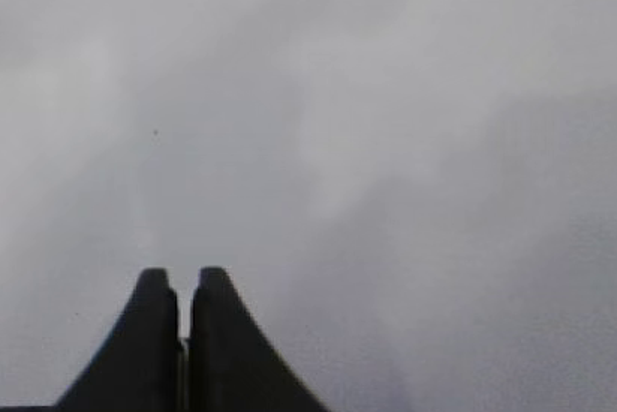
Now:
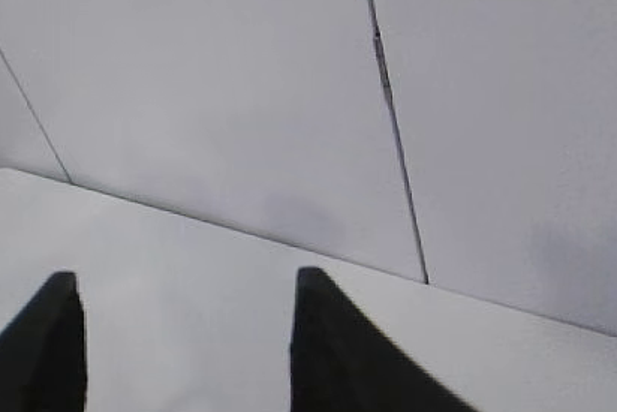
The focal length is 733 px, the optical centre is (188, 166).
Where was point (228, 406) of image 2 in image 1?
[247, 85]
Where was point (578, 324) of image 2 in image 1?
out of view
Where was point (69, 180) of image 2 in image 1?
out of view
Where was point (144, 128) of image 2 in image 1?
out of view
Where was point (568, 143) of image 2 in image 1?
out of view
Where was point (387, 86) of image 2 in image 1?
out of view
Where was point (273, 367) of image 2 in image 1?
[303, 30]
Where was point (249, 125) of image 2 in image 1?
out of view
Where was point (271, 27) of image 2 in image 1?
out of view
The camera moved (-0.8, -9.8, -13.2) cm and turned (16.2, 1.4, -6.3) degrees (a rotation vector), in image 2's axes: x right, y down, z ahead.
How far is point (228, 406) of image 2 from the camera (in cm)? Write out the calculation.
Same point in image 1: (247, 85)
Lens distortion: small
Without the rotation = (247, 85) rotated by (-16.2, -1.4, 6.3) degrees = (227, 299)
Disparity in y = 299 - 406 = -107 px
Pixels from centre = 299 - 166 = 133 px
Depth = (focal length * move down - pixels from centre * move ahead) / disparity = (733 * (-9.8) - 133 * (-13.2)) / (-107) = (-7183.4 - (-1755.6)) / (-107) = -5427.8 / (-107) = 50.7 cm
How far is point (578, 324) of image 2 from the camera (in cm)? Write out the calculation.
Same point in image 1: out of view, so can't triangulate
Depth by eye: about 46.7 cm
